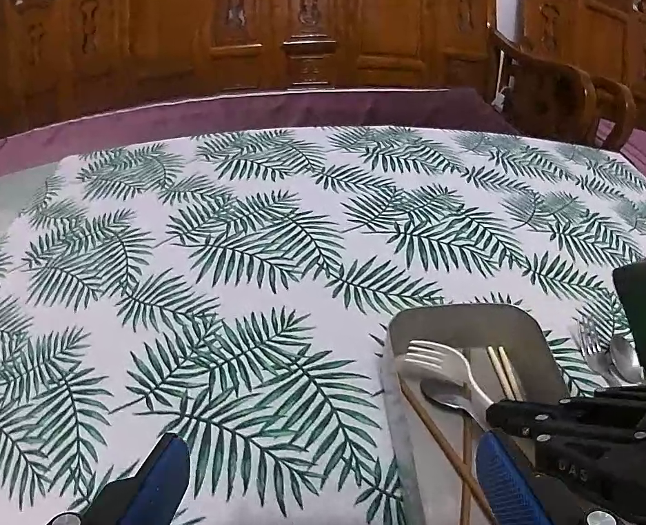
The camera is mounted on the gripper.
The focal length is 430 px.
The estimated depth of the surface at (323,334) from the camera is 14.0 in.
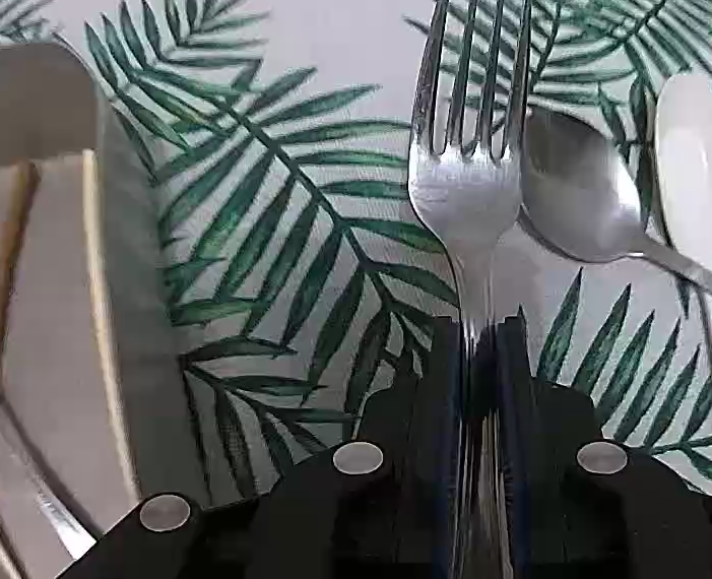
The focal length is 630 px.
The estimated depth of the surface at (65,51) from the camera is 5.3 in.
